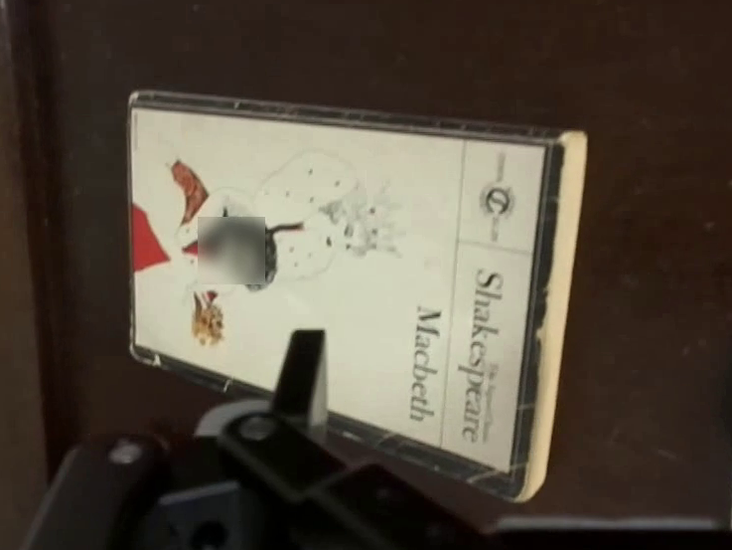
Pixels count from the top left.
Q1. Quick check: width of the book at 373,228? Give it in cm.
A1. 11.0 cm.

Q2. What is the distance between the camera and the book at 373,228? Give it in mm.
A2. 238 mm.

